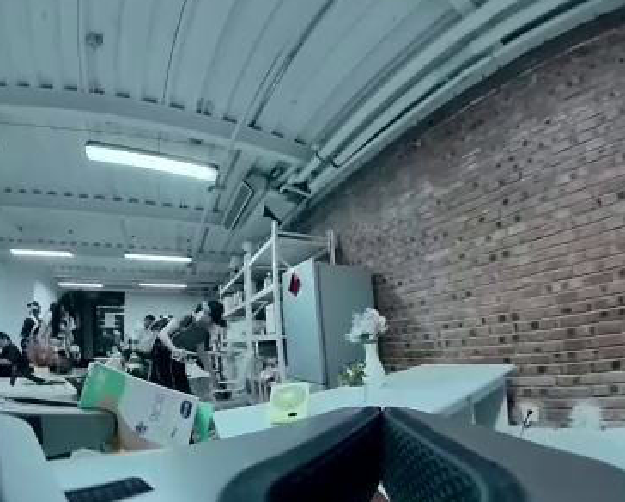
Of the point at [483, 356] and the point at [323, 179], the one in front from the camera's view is the point at [483, 356].
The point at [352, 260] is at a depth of 7.8 ft.
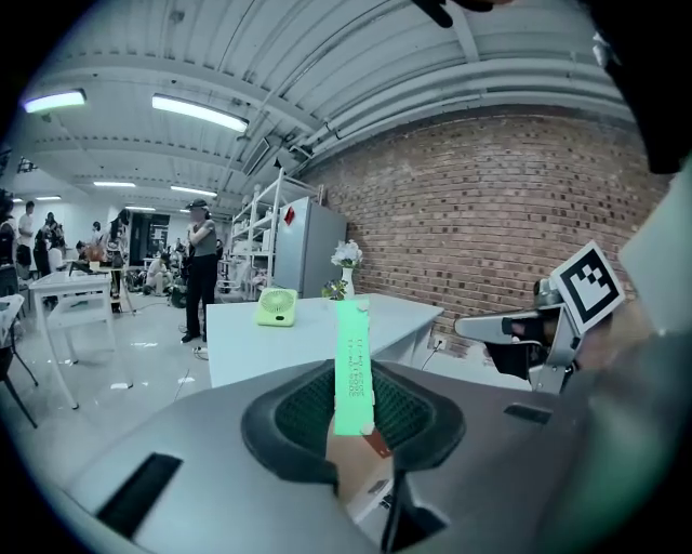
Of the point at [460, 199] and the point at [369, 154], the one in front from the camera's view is the point at [460, 199].
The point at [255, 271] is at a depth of 6.9 ft.
